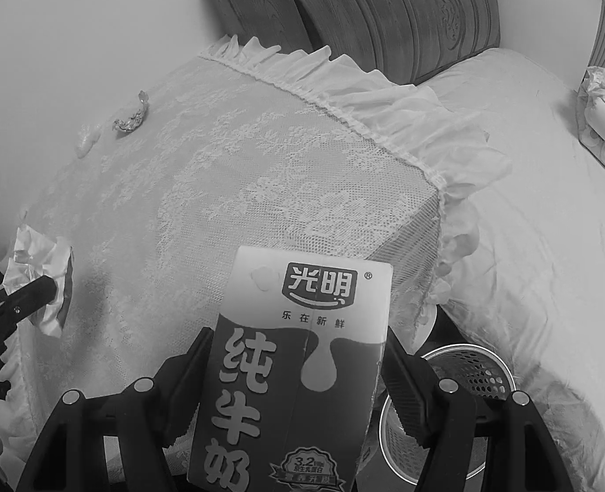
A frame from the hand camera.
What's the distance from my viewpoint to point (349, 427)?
approximately 73 mm

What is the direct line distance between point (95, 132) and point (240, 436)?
approximately 420 mm

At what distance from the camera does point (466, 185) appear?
approximately 164 mm

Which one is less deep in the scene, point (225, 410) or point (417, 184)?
point (225, 410)

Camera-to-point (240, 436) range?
approximately 74 mm

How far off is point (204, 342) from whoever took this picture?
approximately 92 mm

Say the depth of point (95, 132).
approximately 283 mm

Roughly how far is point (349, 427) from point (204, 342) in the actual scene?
approximately 60 mm

